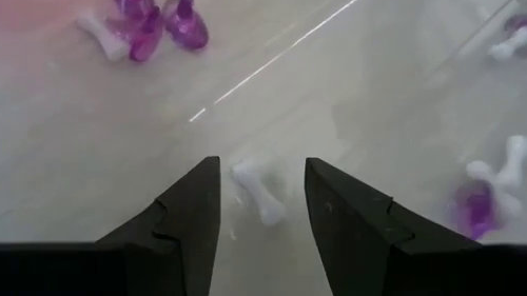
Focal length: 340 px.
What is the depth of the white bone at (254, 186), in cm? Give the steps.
True size ≈ 2.5 cm
Edge pixels: (238, 163), (278, 221)
Size in the image = √((278 - 238)² + (221 - 163)²) = 70 px
Depth = focal length × true size / size in the image = 340 × 2.5 / 70 = 12.1 cm
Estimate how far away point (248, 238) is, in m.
0.120
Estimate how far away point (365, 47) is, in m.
0.148
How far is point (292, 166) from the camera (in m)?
0.129
